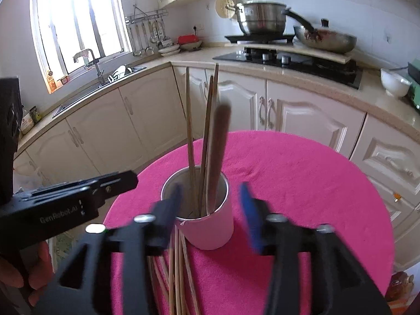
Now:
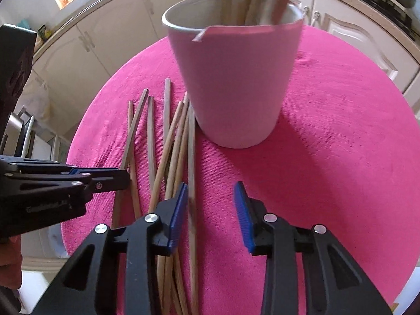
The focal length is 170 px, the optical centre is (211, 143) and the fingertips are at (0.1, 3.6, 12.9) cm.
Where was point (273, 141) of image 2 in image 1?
[235, 239]
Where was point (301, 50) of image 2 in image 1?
[251, 165]
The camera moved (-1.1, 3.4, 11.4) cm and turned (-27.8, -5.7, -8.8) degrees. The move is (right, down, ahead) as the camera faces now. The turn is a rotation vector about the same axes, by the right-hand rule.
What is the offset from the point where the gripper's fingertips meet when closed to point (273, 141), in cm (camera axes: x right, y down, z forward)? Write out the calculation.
Match in image 1: (235, 239)
Lens distortion: too large to triangulate
Depth by eye ≈ 14.3 cm
Right of the camera ≈ 5.5 cm
Down from the camera ≈ -0.2 cm
From the fingertips = (right, down, depth) − fingertips = (5.5, -0.2, 14.3) − (0.1, 3.6, 12.9) = (5.4, -3.8, 1.4) cm
Would the fingertips close on that exact spot? no
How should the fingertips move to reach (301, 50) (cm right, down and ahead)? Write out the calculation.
Match in image 1: (251, 165)
Lens distortion: too large to triangulate
Depth by eye ≈ 19.7 cm
Right of the camera ≈ 13.4 cm
Down from the camera ≈ -13.8 cm
From the fingertips = (right, down, depth) − fingertips = (13.4, -13.8, 19.7) − (0.1, 3.6, 12.9) = (13.3, -17.4, 6.8) cm
Would the fingertips close on that exact spot? no
